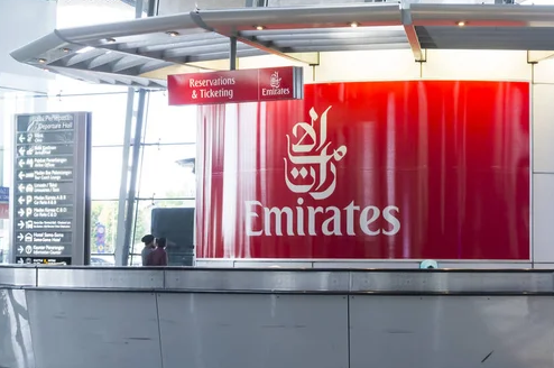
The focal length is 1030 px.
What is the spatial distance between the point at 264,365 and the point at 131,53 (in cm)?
547

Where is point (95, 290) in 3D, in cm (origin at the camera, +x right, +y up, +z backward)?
(-187, -110, -1064)

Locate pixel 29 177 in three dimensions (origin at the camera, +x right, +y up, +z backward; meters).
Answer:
(-3.43, 0.09, -14.30)

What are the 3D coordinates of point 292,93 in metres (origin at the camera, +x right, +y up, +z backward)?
(0.18, 1.09, -12.43)

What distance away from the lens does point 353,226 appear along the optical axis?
535 inches

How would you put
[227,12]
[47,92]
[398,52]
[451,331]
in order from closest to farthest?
1. [451,331]
2. [227,12]
3. [398,52]
4. [47,92]

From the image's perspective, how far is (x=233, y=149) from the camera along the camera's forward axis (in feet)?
47.5

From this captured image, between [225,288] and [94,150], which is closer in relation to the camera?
[225,288]

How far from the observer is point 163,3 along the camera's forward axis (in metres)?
16.3

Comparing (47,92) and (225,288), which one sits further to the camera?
(47,92)

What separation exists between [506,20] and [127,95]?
15.3 m

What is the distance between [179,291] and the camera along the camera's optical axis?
10242 mm

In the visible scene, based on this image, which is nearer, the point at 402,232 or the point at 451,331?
the point at 451,331

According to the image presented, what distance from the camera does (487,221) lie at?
13.4m

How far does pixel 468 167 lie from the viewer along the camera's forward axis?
13421 mm

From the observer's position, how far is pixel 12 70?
70.2ft

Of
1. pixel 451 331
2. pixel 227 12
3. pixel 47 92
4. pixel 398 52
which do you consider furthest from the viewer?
pixel 47 92

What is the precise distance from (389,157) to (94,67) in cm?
475

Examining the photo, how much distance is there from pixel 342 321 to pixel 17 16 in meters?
13.9

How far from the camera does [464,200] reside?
13400 mm

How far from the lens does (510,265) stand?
13351 millimetres

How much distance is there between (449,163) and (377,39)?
1.89 metres

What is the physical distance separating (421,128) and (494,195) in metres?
1.30
